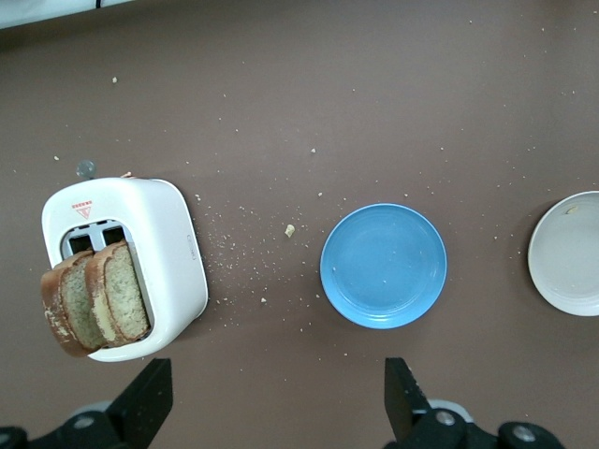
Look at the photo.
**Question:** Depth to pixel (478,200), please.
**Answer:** about 57.7cm

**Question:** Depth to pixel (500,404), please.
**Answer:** about 60.5cm

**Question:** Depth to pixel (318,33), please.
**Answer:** about 55.7cm

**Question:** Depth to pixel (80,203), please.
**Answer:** about 41.7cm

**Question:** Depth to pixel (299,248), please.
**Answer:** about 58.5cm

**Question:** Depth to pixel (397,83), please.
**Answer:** about 56.3cm

